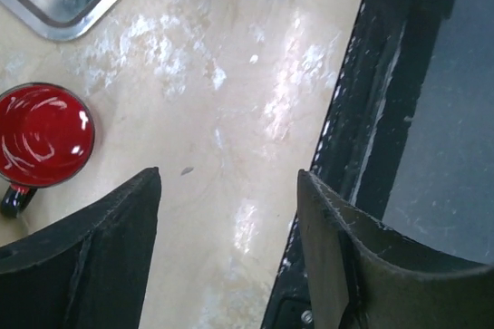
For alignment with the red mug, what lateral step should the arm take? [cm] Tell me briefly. My estimate is 20.2 centimeters to the left.
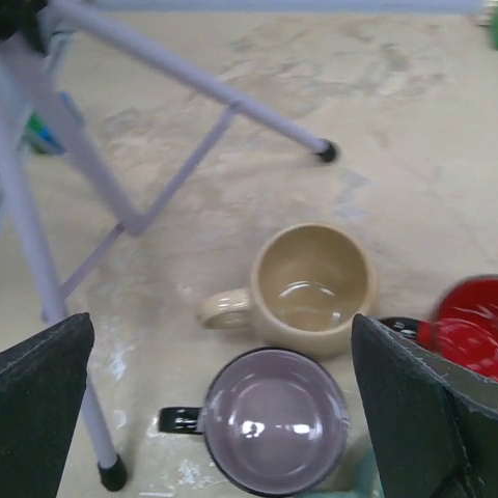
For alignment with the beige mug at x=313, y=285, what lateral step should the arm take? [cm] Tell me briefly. My estimate is 6.4 centimeters to the right.
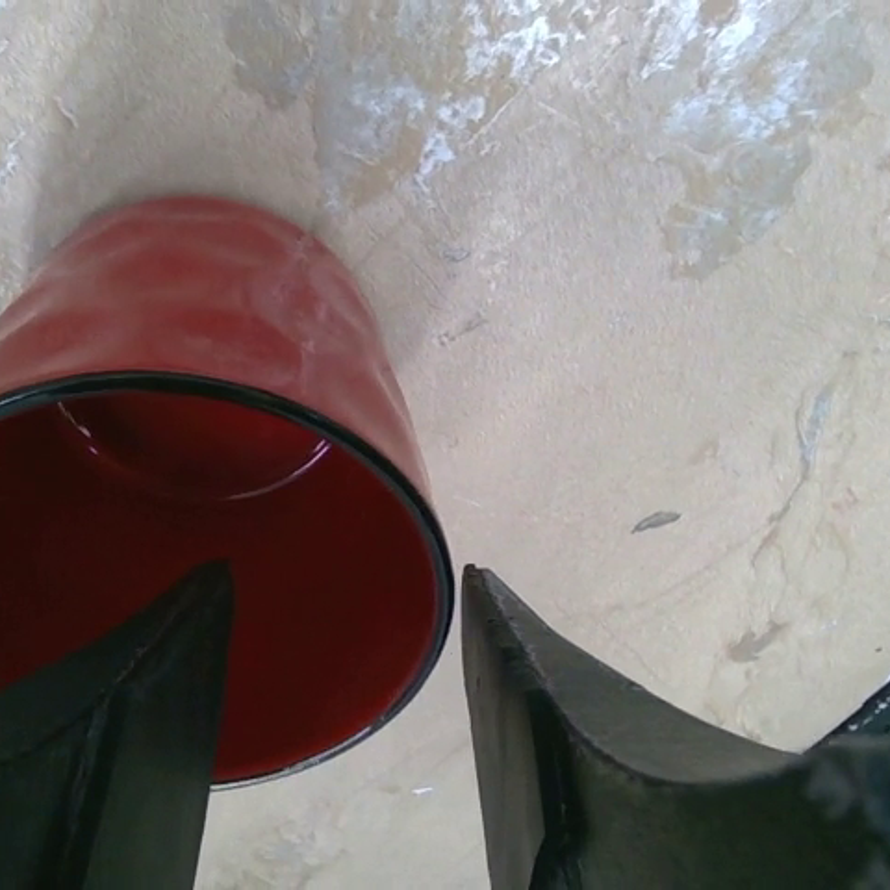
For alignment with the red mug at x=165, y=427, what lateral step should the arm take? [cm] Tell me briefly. My estimate is 4.6 centimeters to the left.
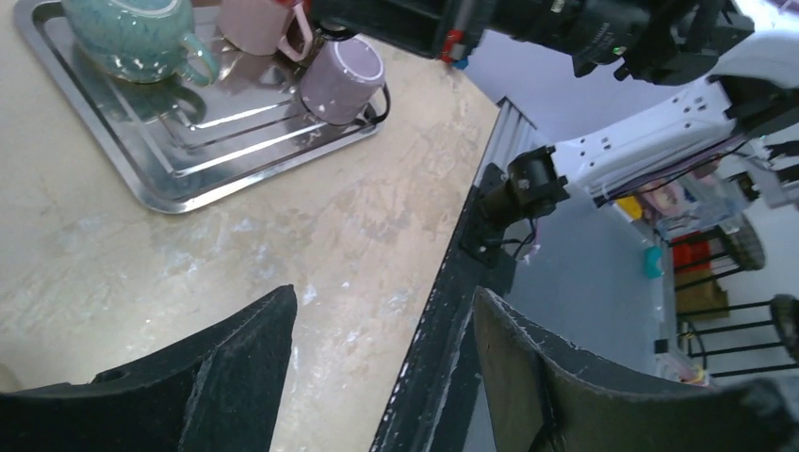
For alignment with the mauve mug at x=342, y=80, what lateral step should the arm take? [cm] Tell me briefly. My estimate is 6.8 centimeters to the left.
